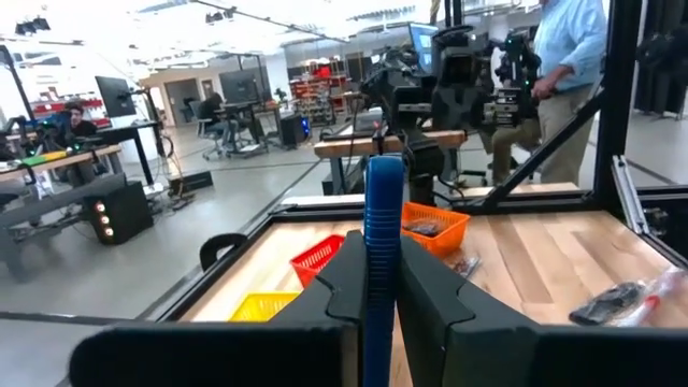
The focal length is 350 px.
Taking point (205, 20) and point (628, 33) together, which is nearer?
point (628, 33)

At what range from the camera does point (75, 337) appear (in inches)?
85.82

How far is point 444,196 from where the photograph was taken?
0.892 m

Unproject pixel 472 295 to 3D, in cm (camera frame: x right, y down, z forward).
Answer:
(2.4, 1.9, 6.7)

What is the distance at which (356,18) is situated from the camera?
5016 millimetres

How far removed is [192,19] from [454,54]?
18.246 ft

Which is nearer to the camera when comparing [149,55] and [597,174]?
[597,174]

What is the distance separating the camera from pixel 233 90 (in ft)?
16.617

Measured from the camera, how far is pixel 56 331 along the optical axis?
225.9cm

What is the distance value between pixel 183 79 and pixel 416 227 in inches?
210.45

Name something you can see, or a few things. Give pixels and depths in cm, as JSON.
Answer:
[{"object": "blue handle", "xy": [383, 258], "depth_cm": 9.8}, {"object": "blue-handled razor", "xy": [383, 232], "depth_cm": 9.8}]

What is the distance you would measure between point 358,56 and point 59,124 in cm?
373.1

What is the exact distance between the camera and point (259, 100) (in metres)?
5.118

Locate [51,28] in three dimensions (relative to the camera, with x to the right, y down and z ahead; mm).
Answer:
(-3494, -2003, 4084)

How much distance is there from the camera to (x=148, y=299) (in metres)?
2.484

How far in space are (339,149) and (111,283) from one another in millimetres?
2191

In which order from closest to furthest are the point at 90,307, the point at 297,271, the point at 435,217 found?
the point at 297,271, the point at 435,217, the point at 90,307

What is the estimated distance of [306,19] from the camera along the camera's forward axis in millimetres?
5082
